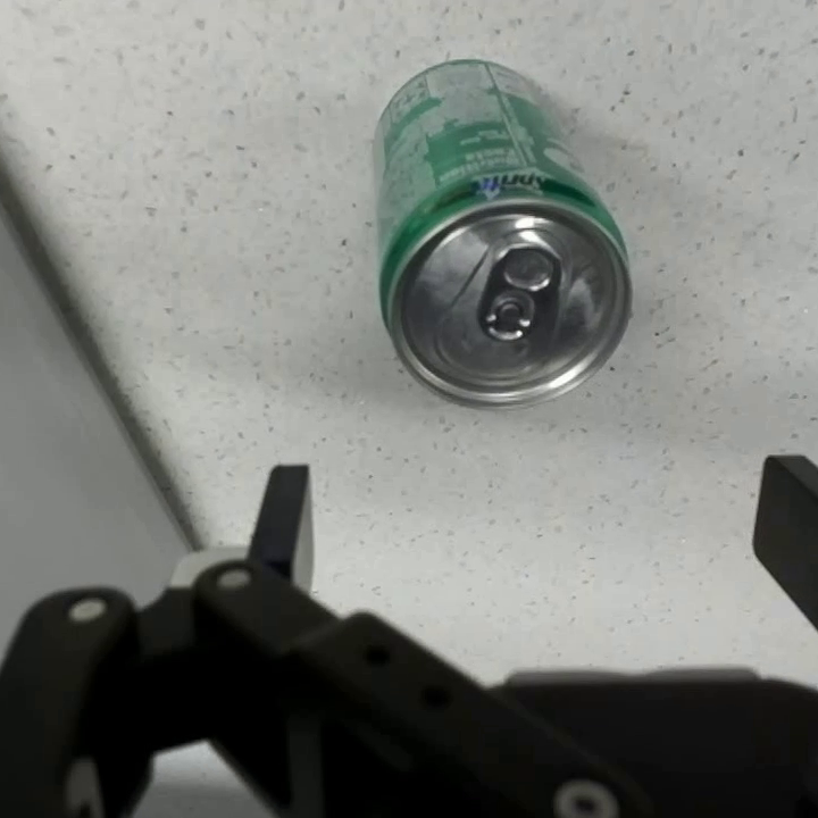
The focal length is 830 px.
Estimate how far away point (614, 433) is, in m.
0.338
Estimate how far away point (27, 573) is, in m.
0.372
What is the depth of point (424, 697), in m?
0.084
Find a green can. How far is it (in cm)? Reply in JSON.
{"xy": [505, 259], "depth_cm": 17.6}
